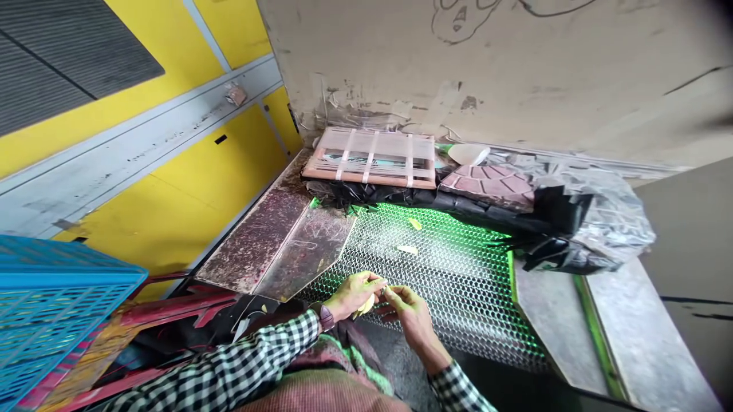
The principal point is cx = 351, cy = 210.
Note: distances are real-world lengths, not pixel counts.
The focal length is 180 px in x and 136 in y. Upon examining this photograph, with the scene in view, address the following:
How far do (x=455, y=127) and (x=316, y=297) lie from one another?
2.178ft

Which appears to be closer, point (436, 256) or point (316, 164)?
point (316, 164)

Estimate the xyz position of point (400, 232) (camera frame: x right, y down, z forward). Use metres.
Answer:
(0.147, 0.088, 0.539)

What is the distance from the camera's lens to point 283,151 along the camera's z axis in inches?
55.59

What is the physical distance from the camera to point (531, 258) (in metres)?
0.395

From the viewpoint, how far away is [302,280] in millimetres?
436

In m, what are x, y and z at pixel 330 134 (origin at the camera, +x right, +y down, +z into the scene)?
(-0.055, -0.267, 0.481)

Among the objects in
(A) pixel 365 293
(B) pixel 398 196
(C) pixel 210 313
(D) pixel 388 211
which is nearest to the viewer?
(A) pixel 365 293

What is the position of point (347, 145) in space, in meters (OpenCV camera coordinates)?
(-0.009, -0.217, 0.461)

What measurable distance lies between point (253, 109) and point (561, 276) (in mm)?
1589

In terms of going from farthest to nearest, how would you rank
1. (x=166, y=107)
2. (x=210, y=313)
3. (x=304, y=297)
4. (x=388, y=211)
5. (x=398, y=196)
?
(x=210, y=313)
(x=166, y=107)
(x=388, y=211)
(x=304, y=297)
(x=398, y=196)

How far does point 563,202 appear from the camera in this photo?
0.334 m

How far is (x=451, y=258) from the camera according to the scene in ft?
1.621

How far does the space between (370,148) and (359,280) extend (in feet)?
1.373

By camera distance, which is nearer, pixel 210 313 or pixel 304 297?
pixel 304 297

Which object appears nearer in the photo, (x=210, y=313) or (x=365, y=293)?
(x=365, y=293)

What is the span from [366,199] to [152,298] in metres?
1.418

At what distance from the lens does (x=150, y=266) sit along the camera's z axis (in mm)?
876

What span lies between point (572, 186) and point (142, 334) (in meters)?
1.961

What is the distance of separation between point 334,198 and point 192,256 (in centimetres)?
118.3

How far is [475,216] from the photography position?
41.1cm

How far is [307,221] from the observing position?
524mm

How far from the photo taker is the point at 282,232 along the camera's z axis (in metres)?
0.488
